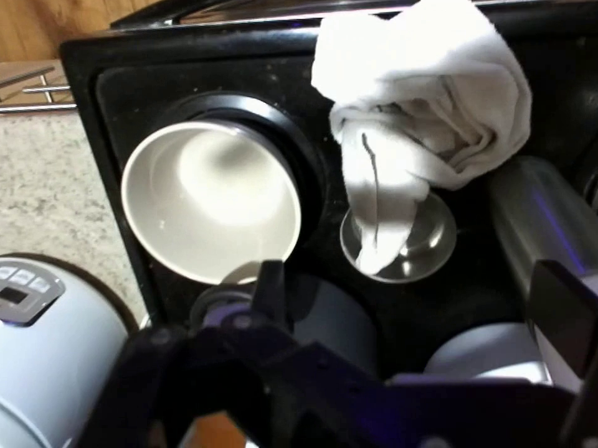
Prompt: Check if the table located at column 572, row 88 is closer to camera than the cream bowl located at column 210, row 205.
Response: yes

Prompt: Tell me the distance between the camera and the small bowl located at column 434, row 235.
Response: Relative to the camera, the small bowl located at column 434, row 235 sits at a depth of 17.4 inches.

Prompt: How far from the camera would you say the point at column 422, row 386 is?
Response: The point at column 422, row 386 is at a depth of 3.4 inches.

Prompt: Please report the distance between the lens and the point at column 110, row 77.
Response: The point at column 110, row 77 is at a depth of 17.5 inches.

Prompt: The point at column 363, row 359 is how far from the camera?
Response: The estimated depth of the point at column 363, row 359 from the camera is 17.3 inches.

